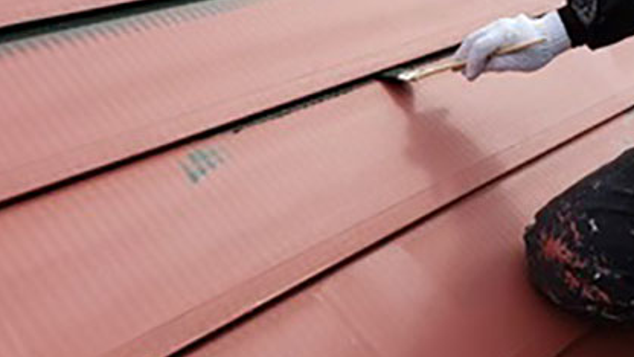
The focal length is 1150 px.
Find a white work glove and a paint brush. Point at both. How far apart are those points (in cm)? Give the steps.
White work glove: pixel (512, 35), depth ≈ 134.9 cm
Paint brush: pixel (448, 64), depth ≈ 136.7 cm
Gap in the image plane ≈ 8.1 cm
Depth gap = 136.7 − 134.9 = 1.8 cm
Straight-line distance = √(gap in the image plane² + depth gap²) = √(8.1² + 1.8²) = 8.3 cm
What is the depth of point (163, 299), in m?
1.025
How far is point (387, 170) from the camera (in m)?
1.226
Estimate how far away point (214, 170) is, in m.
1.135
